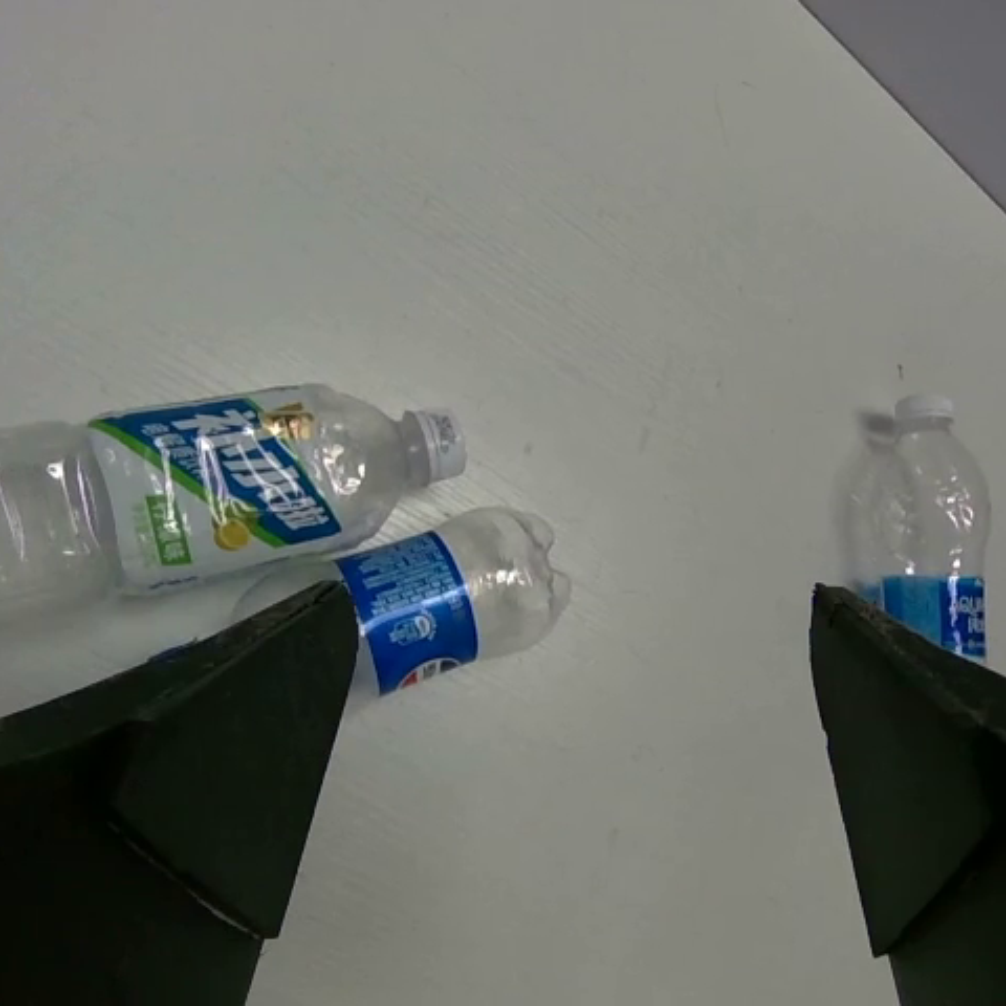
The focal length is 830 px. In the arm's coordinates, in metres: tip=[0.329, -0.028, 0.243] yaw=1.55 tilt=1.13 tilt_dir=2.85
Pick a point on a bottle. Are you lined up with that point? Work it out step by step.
Bottle: pixel (160, 497)
Where the gripper would land if lowered straight down: (335, 634)
Offset right in the image ≈ -0.071 m
Offset up in the image ≈ 0.042 m
Image right, in the arm's axes = (cos(yaw), sin(yaw)) = (cos(1.55), sin(1.55)) = (0.021, 1.000)
Image up, in the arm's axes = (-sin(yaw), cos(yaw)) = (-1.000, 0.021)
Move = offset right * image right + offset up * image up = -0.071 * (0.021, 1.000) + 0.042 * (-1.000, 0.021) = (-0.043, -0.070) m
Target = tip + move = (0.329, -0.028) + (-0.043, -0.070) = (0.286, -0.098) m
Length of the move = sqrt((-0.043)^2 + (-0.070)^2) = 0.082 m
Lined up (within 0.02 m)? 0.082 >= 0.02, so no
